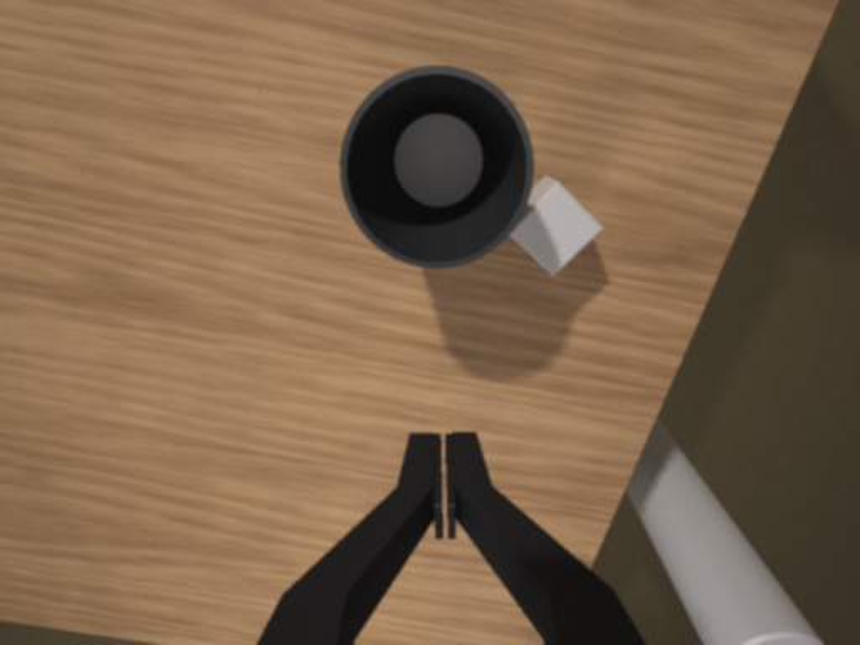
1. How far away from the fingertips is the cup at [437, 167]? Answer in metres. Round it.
about 0.19 m
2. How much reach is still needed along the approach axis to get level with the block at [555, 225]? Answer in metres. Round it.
about 0.15 m
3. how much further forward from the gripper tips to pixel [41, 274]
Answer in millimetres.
about 194 mm
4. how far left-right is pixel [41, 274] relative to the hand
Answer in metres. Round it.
left: 0.26 m
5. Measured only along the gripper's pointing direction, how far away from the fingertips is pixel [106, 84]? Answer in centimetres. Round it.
about 19 cm
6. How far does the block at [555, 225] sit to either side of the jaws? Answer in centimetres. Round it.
right: 6 cm
